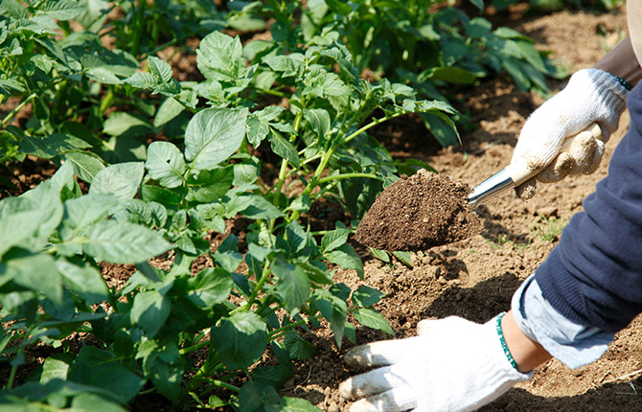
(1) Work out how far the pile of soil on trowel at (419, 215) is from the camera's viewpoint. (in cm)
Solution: I'd say 81.0 cm.
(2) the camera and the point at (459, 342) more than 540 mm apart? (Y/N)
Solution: Y
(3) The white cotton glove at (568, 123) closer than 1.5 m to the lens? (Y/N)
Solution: Y
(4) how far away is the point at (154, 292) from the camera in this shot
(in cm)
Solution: 64.2 cm from the camera.
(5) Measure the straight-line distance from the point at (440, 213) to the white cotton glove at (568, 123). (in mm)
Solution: Just about 182 mm.
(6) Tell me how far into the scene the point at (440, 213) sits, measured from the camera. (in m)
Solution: Roughly 0.807 m.
